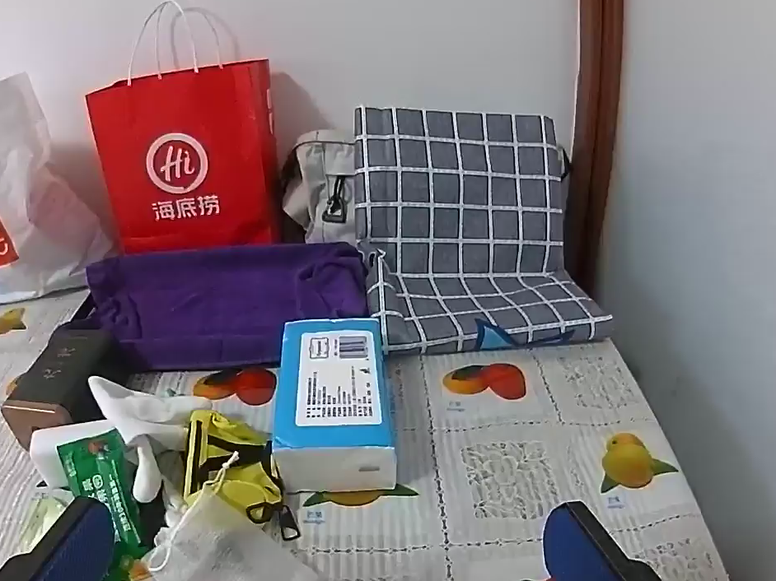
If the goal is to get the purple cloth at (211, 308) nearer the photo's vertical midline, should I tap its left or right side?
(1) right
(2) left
2
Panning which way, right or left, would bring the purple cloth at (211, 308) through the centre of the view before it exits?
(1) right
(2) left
2
